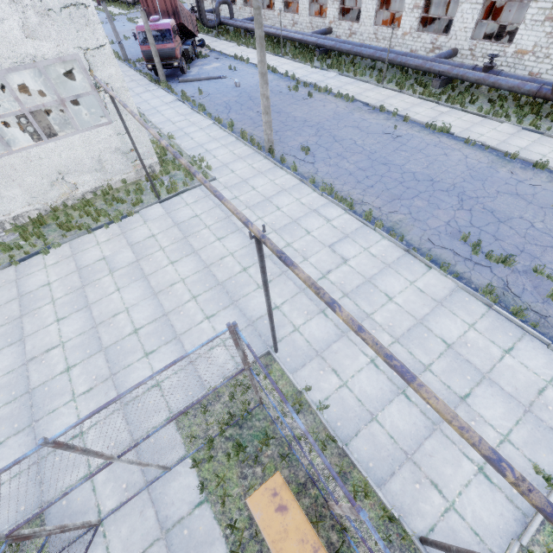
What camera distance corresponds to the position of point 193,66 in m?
27.0

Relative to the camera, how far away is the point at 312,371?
745 cm

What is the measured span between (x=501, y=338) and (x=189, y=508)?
29.1 ft

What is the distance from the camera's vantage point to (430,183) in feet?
40.7

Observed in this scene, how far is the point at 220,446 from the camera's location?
650cm

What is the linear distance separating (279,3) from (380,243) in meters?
37.5

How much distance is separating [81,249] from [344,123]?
15.6 metres

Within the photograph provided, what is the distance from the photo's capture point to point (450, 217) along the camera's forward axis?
1091 cm

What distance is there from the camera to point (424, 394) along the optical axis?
8.82 ft

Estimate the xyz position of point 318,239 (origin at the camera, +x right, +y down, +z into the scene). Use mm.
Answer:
(1610, -1411, 10625)

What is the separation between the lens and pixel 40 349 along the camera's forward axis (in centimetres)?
841

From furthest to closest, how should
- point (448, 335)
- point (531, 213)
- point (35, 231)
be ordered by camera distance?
1. point (35, 231)
2. point (531, 213)
3. point (448, 335)

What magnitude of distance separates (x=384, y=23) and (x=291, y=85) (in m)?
14.0

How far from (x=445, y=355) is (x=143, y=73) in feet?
109

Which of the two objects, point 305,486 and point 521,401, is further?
point 521,401

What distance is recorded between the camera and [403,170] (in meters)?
13.2

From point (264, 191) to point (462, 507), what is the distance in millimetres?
12072

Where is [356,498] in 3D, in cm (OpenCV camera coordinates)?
(158, 437, 545)

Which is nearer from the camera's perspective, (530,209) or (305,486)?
(305,486)

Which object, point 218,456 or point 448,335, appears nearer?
point 218,456

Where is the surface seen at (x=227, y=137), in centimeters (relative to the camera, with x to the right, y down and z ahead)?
(-294, -835, 1666)

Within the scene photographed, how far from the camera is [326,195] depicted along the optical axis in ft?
39.8

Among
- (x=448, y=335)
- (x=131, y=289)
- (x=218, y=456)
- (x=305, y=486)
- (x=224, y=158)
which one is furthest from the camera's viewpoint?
(x=224, y=158)
